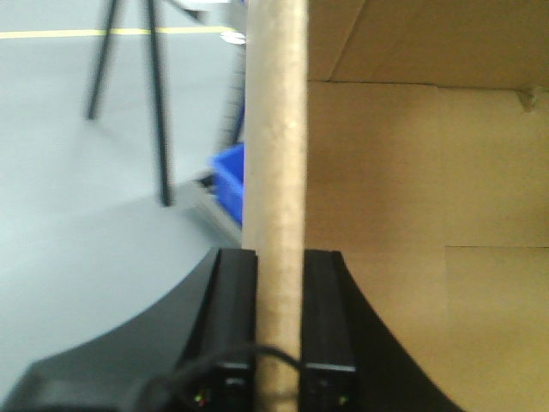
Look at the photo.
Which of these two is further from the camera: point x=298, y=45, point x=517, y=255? point x=517, y=255
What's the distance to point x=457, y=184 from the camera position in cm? 34.2
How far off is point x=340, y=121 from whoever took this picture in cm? 32.8
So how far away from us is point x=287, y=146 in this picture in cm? 10.1
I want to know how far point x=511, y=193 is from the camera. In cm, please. 34.6
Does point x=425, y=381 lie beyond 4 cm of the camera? Yep.
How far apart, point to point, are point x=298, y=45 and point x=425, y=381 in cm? 7.6
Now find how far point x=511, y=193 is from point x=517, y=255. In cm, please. 5.0
